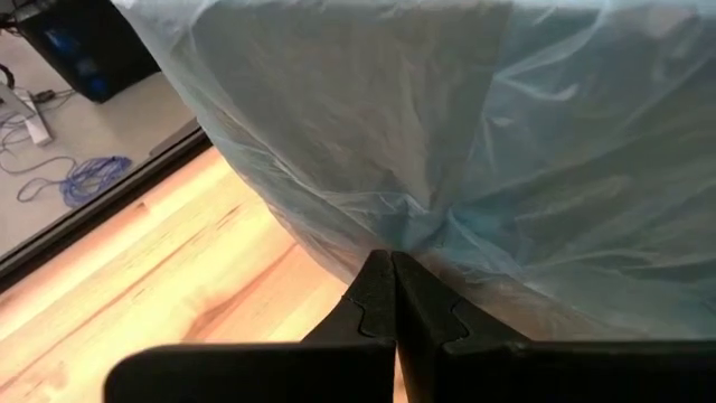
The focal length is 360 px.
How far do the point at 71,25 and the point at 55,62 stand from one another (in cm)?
21.6

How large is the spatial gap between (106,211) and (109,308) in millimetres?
116

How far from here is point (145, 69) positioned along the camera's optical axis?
216.3 cm

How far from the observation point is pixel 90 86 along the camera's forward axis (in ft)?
6.692

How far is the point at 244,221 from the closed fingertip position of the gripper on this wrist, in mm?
261

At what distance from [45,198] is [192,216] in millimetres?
1850

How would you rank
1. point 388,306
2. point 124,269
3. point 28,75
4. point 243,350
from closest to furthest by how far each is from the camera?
1. point 243,350
2. point 388,306
3. point 124,269
4. point 28,75

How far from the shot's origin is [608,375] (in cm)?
3.6

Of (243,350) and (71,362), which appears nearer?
(243,350)

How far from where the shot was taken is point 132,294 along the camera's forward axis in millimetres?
314

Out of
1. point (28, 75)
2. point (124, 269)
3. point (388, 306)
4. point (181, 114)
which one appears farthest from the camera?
point (28, 75)

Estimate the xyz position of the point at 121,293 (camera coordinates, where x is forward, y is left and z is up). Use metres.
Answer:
(0.317, 0.211, -0.078)

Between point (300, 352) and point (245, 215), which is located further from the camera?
point (245, 215)

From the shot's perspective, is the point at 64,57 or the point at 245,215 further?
the point at 64,57

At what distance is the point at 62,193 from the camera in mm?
1670

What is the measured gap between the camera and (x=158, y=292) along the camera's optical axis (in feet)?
1.019

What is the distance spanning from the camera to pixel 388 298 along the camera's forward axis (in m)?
0.073

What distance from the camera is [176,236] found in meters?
0.344

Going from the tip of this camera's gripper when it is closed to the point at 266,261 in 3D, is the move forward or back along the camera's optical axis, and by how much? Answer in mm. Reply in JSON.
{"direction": "forward", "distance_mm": 201}

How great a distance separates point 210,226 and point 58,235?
6.10 inches

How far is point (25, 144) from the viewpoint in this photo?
1971 millimetres

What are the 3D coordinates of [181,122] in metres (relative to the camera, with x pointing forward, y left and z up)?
(1.852, 0.921, 0.426)

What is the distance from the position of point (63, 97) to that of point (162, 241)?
2600 millimetres

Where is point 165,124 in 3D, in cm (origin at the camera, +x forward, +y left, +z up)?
(186.6, 101.5, 41.8)

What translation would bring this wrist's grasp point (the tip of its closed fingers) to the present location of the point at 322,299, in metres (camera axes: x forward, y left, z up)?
(0.170, 0.040, -0.053)

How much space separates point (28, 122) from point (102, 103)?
0.422m

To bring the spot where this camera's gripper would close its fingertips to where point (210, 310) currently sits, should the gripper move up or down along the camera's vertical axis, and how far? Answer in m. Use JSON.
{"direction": "down", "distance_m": 0.066}
